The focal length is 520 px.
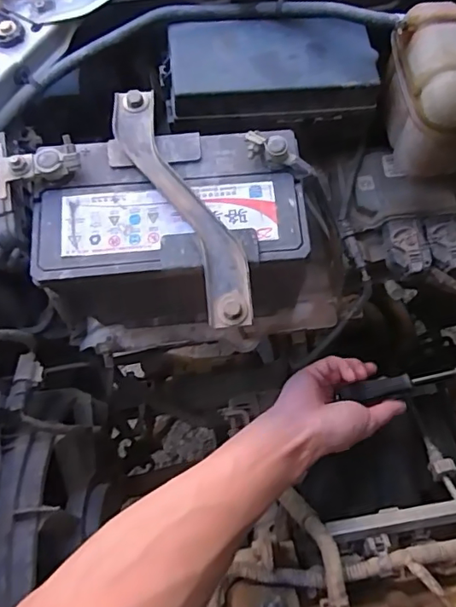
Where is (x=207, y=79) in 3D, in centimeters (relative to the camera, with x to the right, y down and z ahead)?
(-1.7, -21.7, 48.1)

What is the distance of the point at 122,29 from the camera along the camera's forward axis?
0.496m

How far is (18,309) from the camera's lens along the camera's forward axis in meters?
0.672

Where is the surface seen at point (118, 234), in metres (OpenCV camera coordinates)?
(-0.087, -0.061, 0.437)

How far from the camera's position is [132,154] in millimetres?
447

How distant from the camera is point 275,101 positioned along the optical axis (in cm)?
49.7

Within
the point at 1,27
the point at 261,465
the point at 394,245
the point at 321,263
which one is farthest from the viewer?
the point at 321,263

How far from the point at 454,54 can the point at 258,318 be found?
34.7cm

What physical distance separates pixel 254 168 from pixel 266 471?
253 millimetres

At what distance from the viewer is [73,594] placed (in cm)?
34.3

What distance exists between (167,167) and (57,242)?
0.108m

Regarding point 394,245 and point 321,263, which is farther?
point 321,263

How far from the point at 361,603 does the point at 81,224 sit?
0.432 m

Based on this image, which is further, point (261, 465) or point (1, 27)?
point (1, 27)

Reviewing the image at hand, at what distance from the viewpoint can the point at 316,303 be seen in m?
0.621

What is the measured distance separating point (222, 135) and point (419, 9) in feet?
0.771

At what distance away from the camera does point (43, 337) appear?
2.243ft

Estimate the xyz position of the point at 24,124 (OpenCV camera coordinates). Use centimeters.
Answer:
(-19.9, -18.4, 52.8)

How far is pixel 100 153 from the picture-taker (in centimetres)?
45.4

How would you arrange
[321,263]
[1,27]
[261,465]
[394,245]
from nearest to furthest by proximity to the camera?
[261,465] → [1,27] → [394,245] → [321,263]

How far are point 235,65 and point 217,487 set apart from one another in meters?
0.375

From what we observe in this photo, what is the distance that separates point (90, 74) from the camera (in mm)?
579
